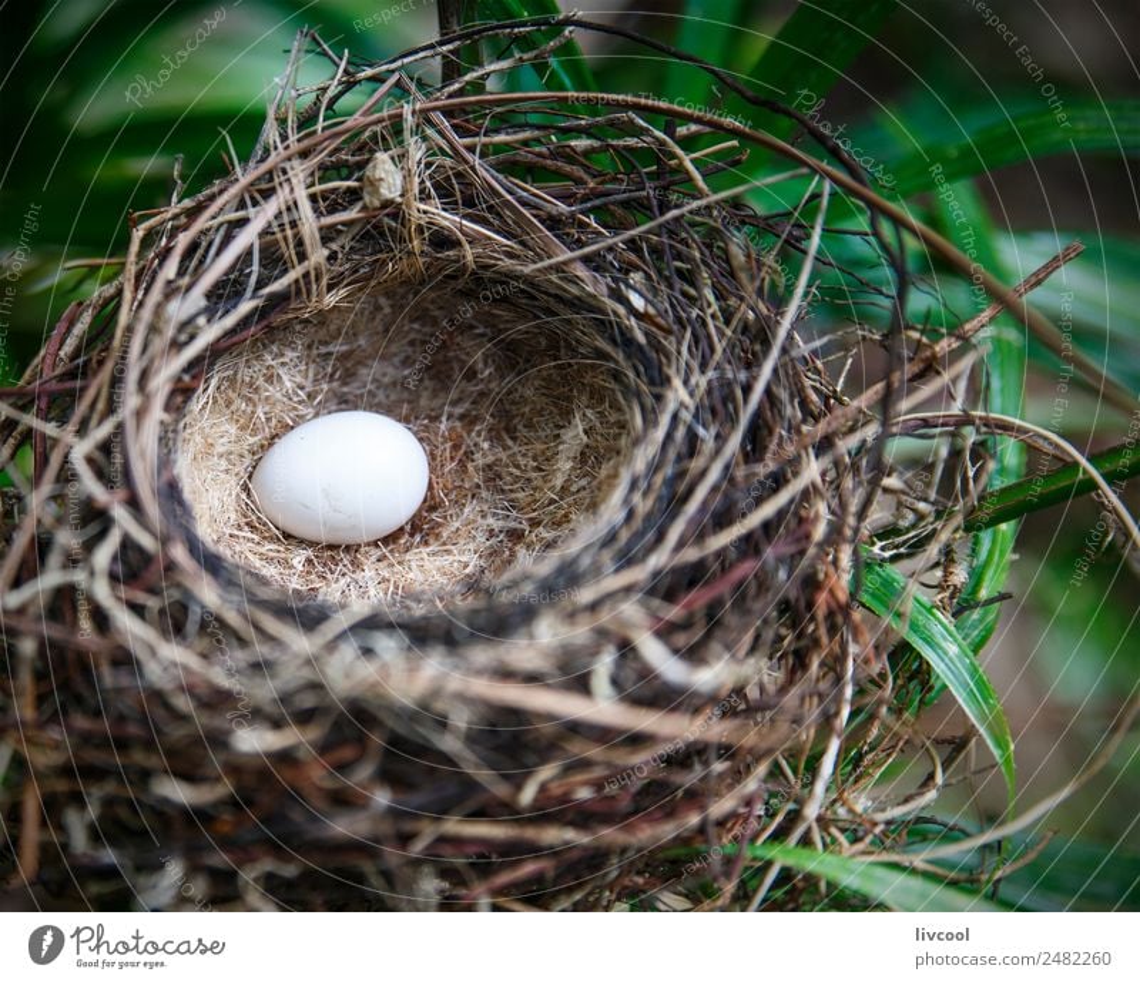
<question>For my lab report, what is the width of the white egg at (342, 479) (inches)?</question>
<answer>0.8 inches</answer>
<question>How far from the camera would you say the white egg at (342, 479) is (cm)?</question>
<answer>19.7 centimetres</answer>
